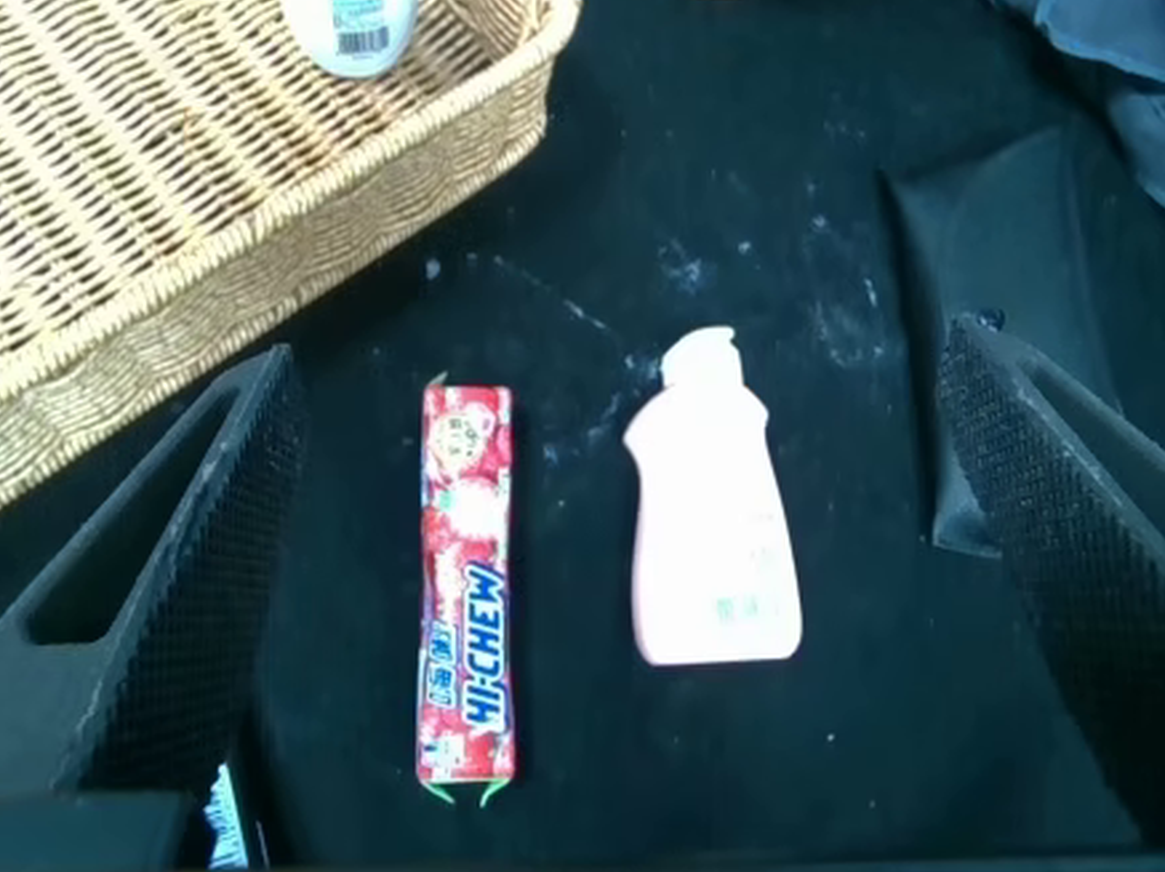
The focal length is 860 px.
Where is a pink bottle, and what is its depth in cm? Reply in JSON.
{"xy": [713, 550], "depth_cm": 27.9}
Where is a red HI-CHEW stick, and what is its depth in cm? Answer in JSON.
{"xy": [465, 710], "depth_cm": 26.3}
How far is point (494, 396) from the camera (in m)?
0.297
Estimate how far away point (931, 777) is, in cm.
29.4
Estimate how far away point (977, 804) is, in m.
0.293
